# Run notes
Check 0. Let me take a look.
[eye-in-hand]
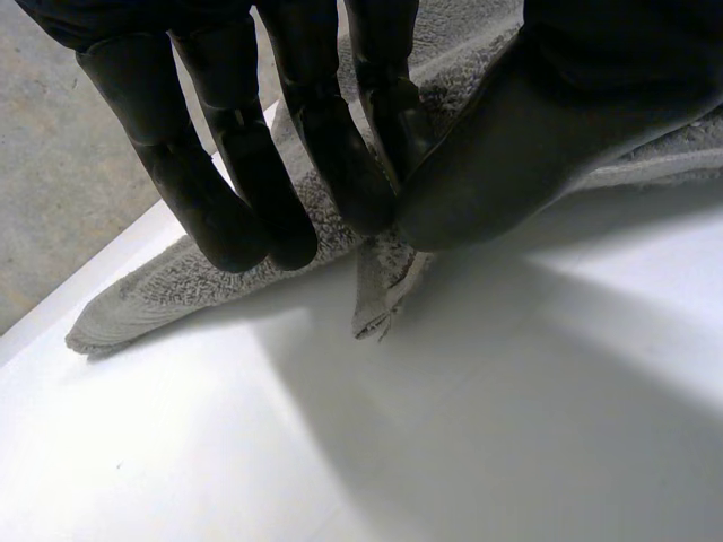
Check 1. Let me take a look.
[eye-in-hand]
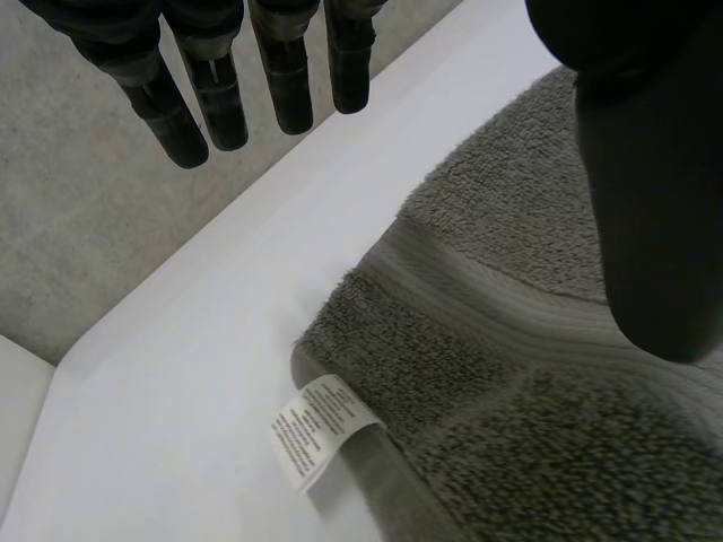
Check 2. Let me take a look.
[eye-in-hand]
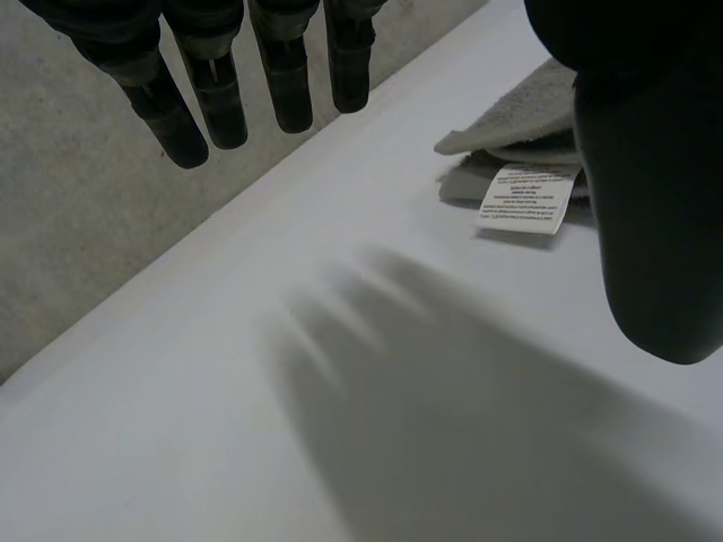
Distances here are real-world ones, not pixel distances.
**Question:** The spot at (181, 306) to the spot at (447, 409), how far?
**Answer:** 30.1 centimetres

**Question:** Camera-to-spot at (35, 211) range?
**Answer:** 53.3 centimetres

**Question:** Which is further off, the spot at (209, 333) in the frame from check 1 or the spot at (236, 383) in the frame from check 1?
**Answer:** the spot at (209, 333) in the frame from check 1

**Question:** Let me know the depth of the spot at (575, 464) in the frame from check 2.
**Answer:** 12.3 centimetres

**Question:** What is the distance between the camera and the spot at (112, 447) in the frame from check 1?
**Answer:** 32.1 centimetres

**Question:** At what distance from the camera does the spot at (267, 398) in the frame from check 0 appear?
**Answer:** 16.1 centimetres

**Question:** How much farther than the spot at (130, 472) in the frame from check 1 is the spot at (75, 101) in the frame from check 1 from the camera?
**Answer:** 22.6 centimetres

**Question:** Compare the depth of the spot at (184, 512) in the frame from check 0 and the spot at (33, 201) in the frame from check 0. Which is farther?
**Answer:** the spot at (33, 201) in the frame from check 0

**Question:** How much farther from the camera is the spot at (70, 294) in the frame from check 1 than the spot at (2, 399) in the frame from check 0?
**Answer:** 23.3 centimetres

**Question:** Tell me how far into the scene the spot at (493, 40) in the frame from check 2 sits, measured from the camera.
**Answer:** 51.9 centimetres

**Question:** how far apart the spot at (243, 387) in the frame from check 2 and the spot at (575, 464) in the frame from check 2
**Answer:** 16.7 centimetres

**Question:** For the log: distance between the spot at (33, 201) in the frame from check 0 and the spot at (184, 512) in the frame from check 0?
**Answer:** 51.5 centimetres

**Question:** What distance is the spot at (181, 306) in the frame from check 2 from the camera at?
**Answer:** 39.0 centimetres

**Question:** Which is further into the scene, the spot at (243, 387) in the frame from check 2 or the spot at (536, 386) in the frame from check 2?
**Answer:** the spot at (243, 387) in the frame from check 2

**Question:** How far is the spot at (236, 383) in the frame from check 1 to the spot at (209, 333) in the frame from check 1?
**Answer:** 8.9 centimetres

